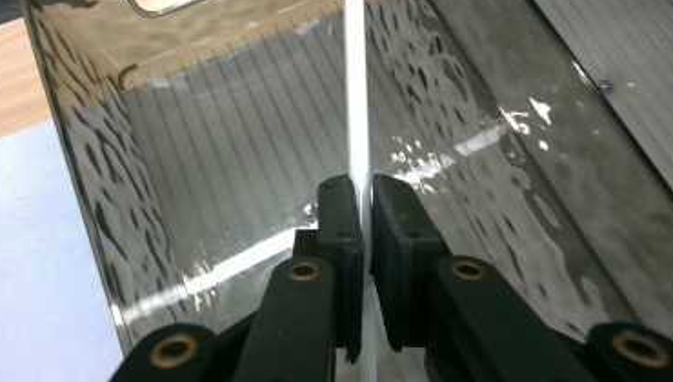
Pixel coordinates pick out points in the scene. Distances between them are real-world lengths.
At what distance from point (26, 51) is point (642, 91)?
389 millimetres

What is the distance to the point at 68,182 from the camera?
0.699ft

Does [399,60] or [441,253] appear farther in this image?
[399,60]

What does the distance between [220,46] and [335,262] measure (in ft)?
0.651

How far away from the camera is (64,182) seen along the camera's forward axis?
21.3cm

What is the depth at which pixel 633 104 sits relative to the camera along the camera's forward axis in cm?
23.0

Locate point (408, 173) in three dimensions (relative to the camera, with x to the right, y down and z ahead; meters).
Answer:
(0.039, -0.009, 0.215)

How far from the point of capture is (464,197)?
0.207 metres

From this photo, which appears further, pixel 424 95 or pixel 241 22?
pixel 241 22

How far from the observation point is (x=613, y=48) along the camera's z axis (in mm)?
239

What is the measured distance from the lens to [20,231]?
0.206m

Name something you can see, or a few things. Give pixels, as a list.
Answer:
- thin white stick (357,80)

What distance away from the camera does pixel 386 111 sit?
0.224 meters

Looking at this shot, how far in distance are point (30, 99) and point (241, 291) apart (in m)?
0.190

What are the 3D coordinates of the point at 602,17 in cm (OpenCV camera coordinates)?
(16.6, -10.9, 24.5)

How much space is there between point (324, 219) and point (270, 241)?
0.411 feet

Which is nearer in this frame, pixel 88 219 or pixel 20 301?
pixel 88 219

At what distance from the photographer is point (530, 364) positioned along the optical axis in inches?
1.99
